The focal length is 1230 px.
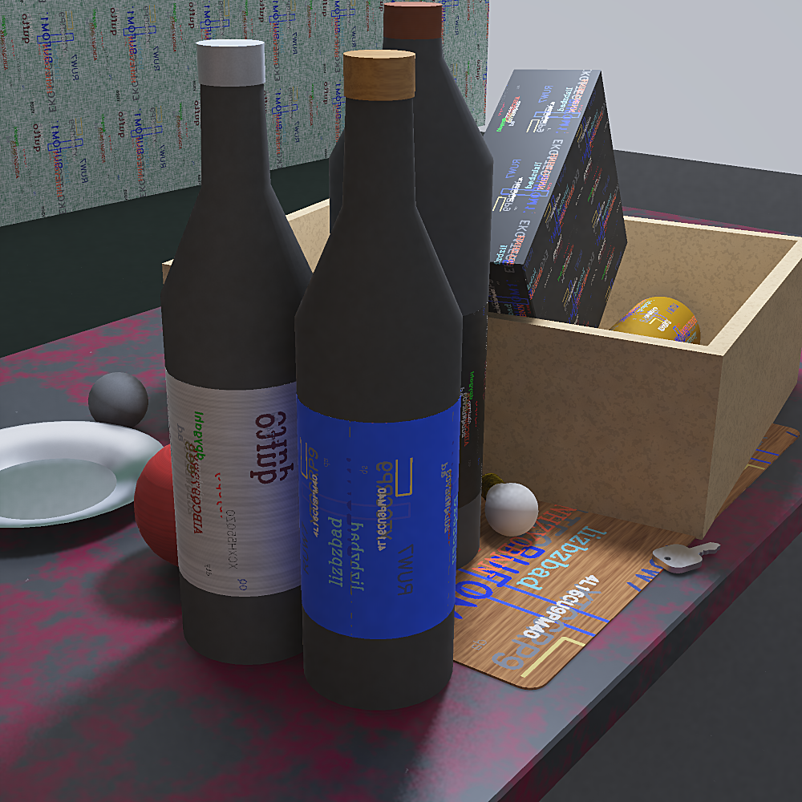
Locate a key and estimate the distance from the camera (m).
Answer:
(682,556), 0.726 m

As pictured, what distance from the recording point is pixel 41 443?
0.856 m

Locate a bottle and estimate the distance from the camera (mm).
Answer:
(378,419), 535 mm

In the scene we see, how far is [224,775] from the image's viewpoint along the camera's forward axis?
1.804 ft

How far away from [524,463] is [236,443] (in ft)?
0.878

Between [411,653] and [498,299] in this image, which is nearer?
[411,653]

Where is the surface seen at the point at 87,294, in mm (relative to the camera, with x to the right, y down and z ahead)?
(-896, -304, 3529)

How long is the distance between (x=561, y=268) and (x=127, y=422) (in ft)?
1.076

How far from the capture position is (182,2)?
4597mm

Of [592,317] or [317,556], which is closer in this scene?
[317,556]

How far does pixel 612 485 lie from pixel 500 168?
0.216 metres

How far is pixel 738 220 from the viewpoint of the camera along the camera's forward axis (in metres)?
4.418

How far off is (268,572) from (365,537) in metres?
0.075

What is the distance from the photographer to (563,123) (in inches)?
31.96

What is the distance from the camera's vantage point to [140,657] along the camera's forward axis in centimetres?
63.5

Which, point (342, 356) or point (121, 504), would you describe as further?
point (121, 504)

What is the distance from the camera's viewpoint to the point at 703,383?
2.368 ft

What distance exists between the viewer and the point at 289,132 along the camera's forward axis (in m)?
5.188

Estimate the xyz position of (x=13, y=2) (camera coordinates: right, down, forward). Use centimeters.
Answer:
(-127.9, -131.4, 407.3)
